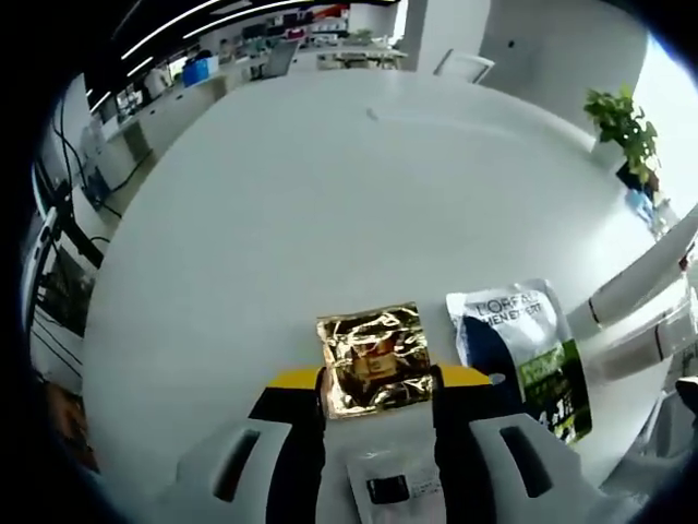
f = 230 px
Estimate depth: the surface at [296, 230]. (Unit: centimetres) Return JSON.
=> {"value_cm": 18.5}
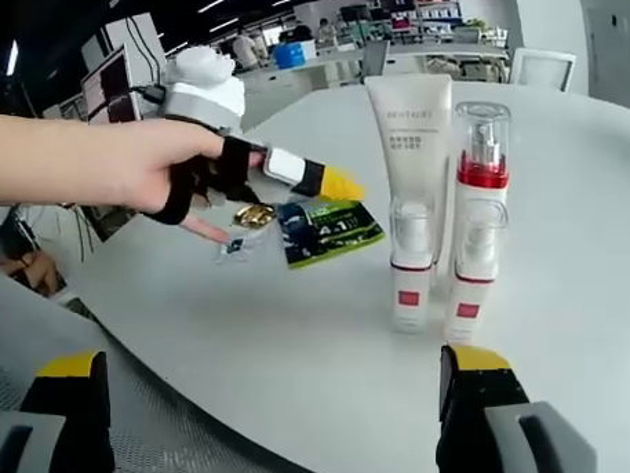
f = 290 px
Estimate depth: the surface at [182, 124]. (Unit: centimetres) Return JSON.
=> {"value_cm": 17.8}
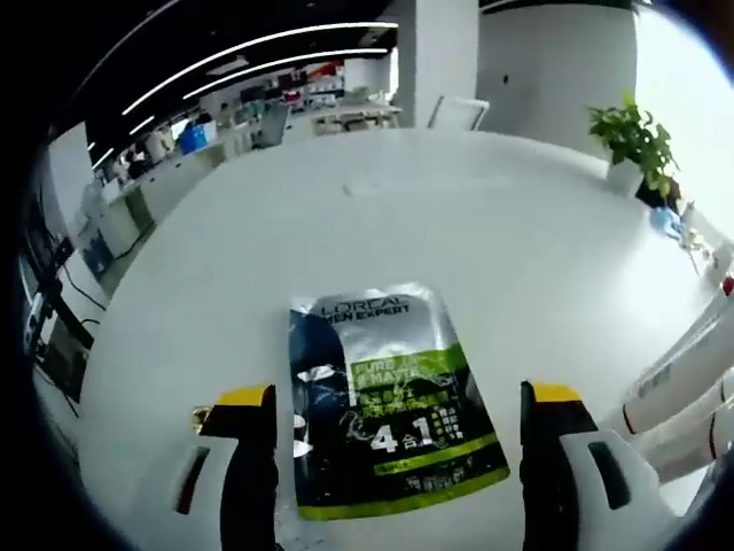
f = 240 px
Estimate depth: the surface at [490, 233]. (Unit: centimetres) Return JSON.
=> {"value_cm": 26.1}
